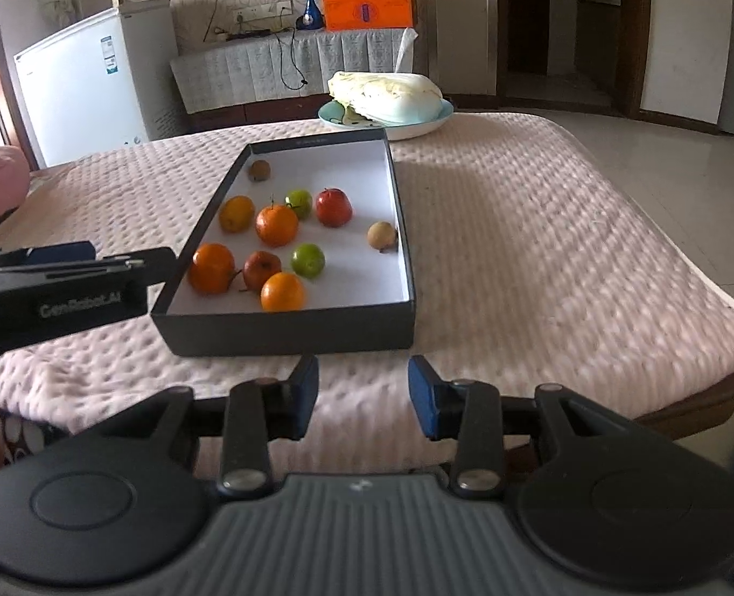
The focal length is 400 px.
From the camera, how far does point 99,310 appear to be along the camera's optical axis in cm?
12.6

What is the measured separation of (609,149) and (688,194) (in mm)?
494

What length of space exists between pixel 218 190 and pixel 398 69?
1.537 m

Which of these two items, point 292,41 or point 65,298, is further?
point 292,41

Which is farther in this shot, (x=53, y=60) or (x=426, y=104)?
(x=53, y=60)

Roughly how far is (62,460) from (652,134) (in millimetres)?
2751

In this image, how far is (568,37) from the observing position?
2546 mm

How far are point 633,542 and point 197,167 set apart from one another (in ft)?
1.981

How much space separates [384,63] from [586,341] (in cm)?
172.3

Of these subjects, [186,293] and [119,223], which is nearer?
[186,293]

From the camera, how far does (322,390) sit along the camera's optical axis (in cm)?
23.1

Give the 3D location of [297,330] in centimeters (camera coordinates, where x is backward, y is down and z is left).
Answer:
(-23.8, 2.0, 4.2)

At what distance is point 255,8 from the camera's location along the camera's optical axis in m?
1.719

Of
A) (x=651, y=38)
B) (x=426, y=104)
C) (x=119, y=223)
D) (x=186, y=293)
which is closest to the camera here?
(x=186, y=293)

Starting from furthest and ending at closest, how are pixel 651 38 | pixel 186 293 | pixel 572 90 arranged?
pixel 572 90 > pixel 651 38 > pixel 186 293

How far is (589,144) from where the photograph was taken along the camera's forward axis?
172.8 centimetres

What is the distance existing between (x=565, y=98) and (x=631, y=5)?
84.2cm

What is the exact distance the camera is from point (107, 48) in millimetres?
1301

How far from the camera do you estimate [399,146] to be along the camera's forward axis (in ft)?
1.653

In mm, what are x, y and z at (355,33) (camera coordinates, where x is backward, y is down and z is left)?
(-1478, -1158, 50)

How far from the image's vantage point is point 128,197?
1.554 feet

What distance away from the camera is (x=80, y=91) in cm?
142.4

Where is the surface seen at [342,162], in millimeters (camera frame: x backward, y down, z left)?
(-465, -164, 30)
